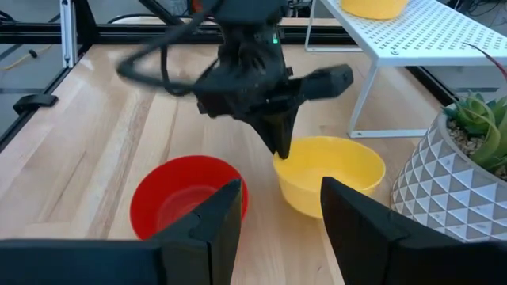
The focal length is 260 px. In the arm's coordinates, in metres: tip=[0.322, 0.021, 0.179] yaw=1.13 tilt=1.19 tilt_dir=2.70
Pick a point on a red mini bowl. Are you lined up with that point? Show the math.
Red mini bowl: at (185, 180)
Where the gripper would land if lowered vertically: below the picture
Gap right in the picture ≈ -0.095 m
Gap up in the picture ≈ 0.133 m
Picture right, in the arm's axes = (cos(yaw), sin(yaw)) = (cos(1.13), sin(1.13)) = (0.427, 0.904)
Picture up, in the arm's axes = (-sin(yaw), cos(yaw)) = (-0.904, 0.427)
Move = gap right · picture right + gap up · picture up = -0.095 · (0.427, 0.904) + 0.133 · (-0.904, 0.427) = (-0.161, -0.029) m
New position = tip + move = (0.322, 0.021) + (-0.161, -0.029) = (0.161, -0.008) m
Distance to move = √((-0.161)² + (-0.029)²) = 0.164 m
Lined up (within 0.02 m)? 0.164 ≥ 0.02, so no
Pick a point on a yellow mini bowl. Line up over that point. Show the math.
Yellow mini bowl: at (326, 157)
Where the gripper would land if lowered vertically: below the picture
Gap right in the picture ≈ 0.082 m
Gap up in the picture ≈ 0.164 m
Picture right, in the arm's axes = (cos(yaw), sin(yaw)) = (cos(1.13), sin(1.13)) = (0.427, 0.904)
Picture up, in the arm's axes = (-sin(yaw), cos(yaw)) = (-0.904, 0.427)
Move = gap right · picture right + gap up · picture up = 0.082 · (0.427, 0.904) + 0.164 · (-0.904, 0.427) = (-0.113, 0.144) m
New position = tip + move = (0.322, 0.021) + (-0.113, 0.144) = (0.209, 0.165) m
Distance to move = √((-0.113)² + 0.144²) = 0.183 m
Already lined up (within 0.02 m)? 0.183 ≥ 0.02, so no
